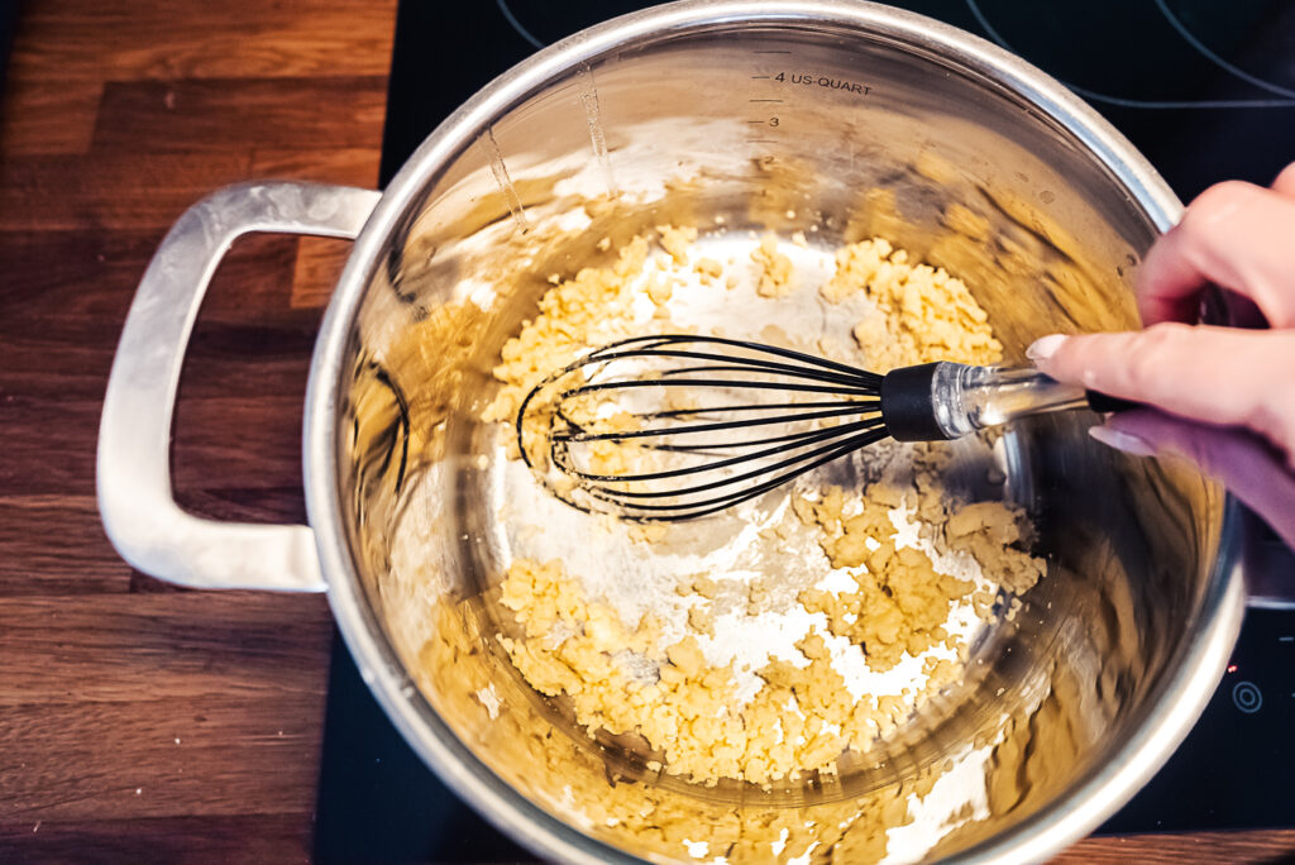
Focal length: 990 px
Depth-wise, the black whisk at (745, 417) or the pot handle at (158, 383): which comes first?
The pot handle.

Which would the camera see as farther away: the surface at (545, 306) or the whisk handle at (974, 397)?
The surface at (545, 306).

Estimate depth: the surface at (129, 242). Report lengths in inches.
~14.7in.

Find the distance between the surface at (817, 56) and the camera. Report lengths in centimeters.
~30.5cm.

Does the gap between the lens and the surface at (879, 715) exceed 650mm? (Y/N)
N.

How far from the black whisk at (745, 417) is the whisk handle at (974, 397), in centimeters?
~9.7cm.

